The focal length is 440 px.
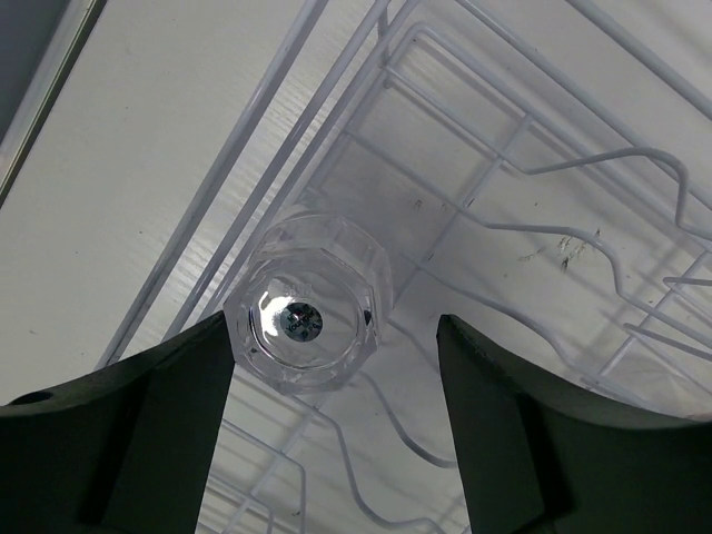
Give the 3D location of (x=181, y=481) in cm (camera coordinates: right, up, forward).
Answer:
(-4.2, -5.1, 10.4)

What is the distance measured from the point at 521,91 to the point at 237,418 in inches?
8.80

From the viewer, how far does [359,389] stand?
23.9 cm

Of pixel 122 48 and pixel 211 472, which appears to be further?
pixel 211 472

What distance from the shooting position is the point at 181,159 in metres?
0.21

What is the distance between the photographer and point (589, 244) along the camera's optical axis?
22.1cm

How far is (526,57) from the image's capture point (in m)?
0.20

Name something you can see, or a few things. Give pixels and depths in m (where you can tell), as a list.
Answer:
- clear glass cup (306, 317)
- dish rack (523, 167): 0.211 m

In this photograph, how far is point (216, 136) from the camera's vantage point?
206 mm

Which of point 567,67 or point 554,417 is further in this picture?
point 567,67

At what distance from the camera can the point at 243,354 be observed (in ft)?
0.44

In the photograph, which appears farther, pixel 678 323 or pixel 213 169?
pixel 678 323

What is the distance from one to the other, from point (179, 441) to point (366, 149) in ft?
0.50

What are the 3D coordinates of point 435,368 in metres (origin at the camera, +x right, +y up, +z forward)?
(0.044, -0.054, 0.237)

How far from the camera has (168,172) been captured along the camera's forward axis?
0.21 metres

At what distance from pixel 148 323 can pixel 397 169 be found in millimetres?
151

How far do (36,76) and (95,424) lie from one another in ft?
0.67

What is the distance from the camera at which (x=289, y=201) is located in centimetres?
21.3
